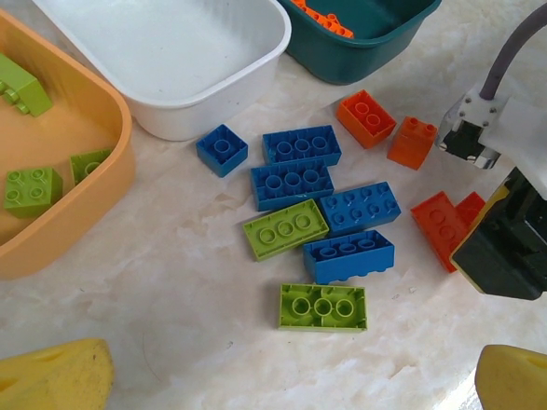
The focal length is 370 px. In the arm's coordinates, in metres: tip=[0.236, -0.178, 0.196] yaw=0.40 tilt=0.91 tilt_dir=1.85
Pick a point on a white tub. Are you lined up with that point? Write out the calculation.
White tub: pixel (189, 62)
Going straight down, the gripper lands at: (256, 386)
Offset right in the picture ~ -0.081 m
Offset up in the picture ~ 0.295 m
Picture right, in the arm's axes = (cos(yaw), sin(yaw)) = (cos(0.40), sin(0.40)) = (0.921, 0.389)
Picture up, in the arm's axes = (-sin(yaw), cos(yaw)) = (-0.389, 0.921)
Move = offset right * picture right + offset up * picture up = -0.081 * (0.921, 0.389) + 0.295 * (-0.389, 0.921) = (-0.189, 0.240) m
New position = tip + move = (0.236, -0.178) + (-0.189, 0.240) = (0.047, 0.062) m
Distance to move = sqrt((-0.189)**2 + 0.240**2) = 0.305 m
Lined up (within 0.02 m)? 0.305 >= 0.02, so no
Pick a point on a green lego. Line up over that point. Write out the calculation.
Green lego: pixel (299, 224)
Going straight down, the gripper lands at: (256, 386)
Offset right in the picture ~ 0.029 m
Offset up in the picture ~ 0.122 m
Picture right, in the arm's axes = (cos(yaw), sin(yaw)) = (cos(0.40), sin(0.40)) = (0.921, 0.389)
Picture up, in the arm's axes = (-sin(yaw), cos(yaw)) = (-0.389, 0.921)
Move = offset right * picture right + offset up * picture up = 0.029 * (0.921, 0.389) + 0.122 * (-0.389, 0.921) = (-0.021, 0.124) m
New position = tip + move = (0.236, -0.178) + (-0.021, 0.124) = (0.215, -0.054) m
Distance to move = sqrt((-0.021)**2 + 0.124**2) = 0.126 m
Lined up already (within 0.02 m)? 0.126 >= 0.02, so no
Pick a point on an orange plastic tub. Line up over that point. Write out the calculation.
Orange plastic tub: pixel (88, 120)
Going straight down, the gripper lands at: (256, 386)
Offset right in the picture ~ -0.156 m
Offset up in the picture ~ 0.209 m
Picture right, in the arm's axes = (cos(yaw), sin(yaw)) = (cos(0.40), sin(0.40)) = (0.921, 0.389)
Picture up, in the arm's axes = (-sin(yaw), cos(yaw)) = (-0.389, 0.921)
Move = offset right * picture right + offset up * picture up = -0.156 * (0.921, 0.389) + 0.209 * (-0.389, 0.921) = (-0.225, 0.132) m
New position = tip + move = (0.236, -0.178) + (-0.225, 0.132) = (0.011, -0.046) m
Distance to move = sqrt((-0.225)**2 + 0.132**2) = 0.261 m
Lined up already (within 0.02 m)? 0.261 >= 0.02, so no
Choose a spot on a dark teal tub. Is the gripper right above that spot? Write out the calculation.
Dark teal tub: pixel (386, 39)
Going straight down, the gripper lands at: (256, 386)
Offset right in the picture ~ 0.099 m
Offset up in the picture ~ 0.283 m
Picture right, in the arm's axes = (cos(yaw), sin(yaw)) = (cos(0.40), sin(0.40)) = (0.921, 0.389)
Picture up, in the arm's axes = (-sin(yaw), cos(yaw)) = (-0.389, 0.921)
Move = offset right * picture right + offset up * picture up = 0.099 * (0.921, 0.389) + 0.283 * (-0.389, 0.921) = (-0.019, 0.299) m
New position = tip + move = (0.236, -0.178) + (-0.019, 0.299) = (0.217, 0.121) m
Distance to move = sqrt((-0.019)**2 + 0.299**2) = 0.300 m
Lined up (within 0.02 m)? 0.300 >= 0.02, so no
